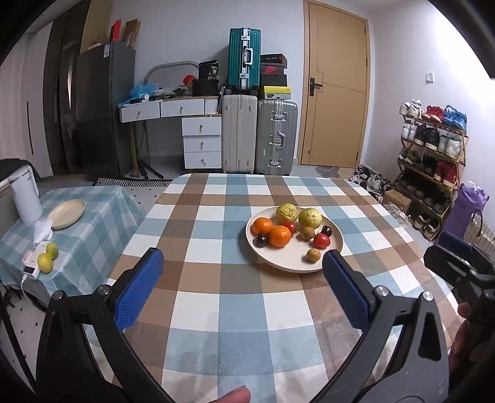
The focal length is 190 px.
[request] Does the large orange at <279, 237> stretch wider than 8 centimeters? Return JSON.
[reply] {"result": false}
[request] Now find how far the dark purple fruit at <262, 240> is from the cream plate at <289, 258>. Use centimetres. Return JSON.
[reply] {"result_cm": 6.1}
